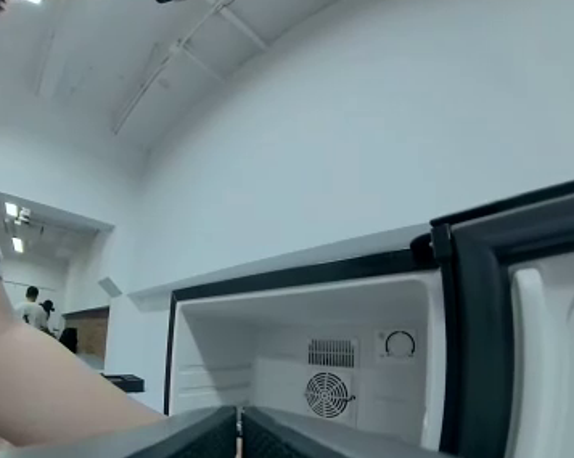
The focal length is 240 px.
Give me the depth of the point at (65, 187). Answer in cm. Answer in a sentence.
The range from the camera to the point at (65, 187) is 163.3 centimetres.
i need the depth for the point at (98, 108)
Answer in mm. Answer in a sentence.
The point at (98, 108) lies at roughly 2034 millimetres from the camera.
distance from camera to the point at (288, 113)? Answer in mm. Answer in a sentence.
Measured from the camera, the point at (288, 113) is 1255 millimetres away.
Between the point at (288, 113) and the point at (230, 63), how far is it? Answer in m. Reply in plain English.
Straight-line distance, the point at (230, 63) to the point at (288, 113): 0.993 metres.
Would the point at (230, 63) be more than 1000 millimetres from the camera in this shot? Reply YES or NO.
YES.
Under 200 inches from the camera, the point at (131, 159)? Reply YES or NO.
YES.
